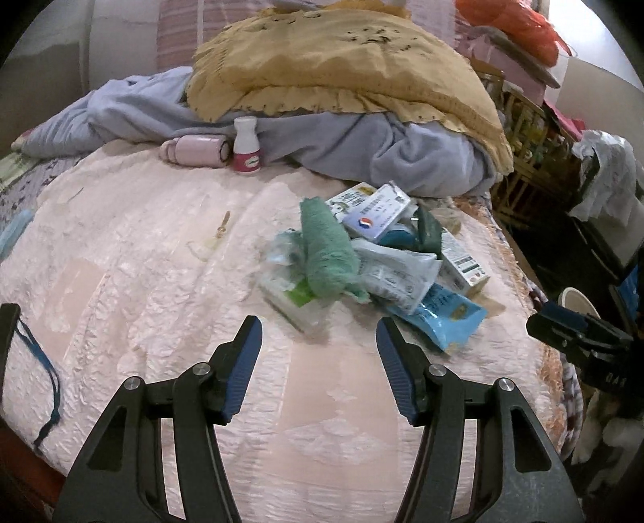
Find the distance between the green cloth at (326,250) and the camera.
22.3cm
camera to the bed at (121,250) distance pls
25.5cm
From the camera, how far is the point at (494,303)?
26.9cm
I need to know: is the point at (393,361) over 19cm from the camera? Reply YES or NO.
NO
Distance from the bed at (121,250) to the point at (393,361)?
34.2cm
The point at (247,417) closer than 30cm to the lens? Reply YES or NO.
YES
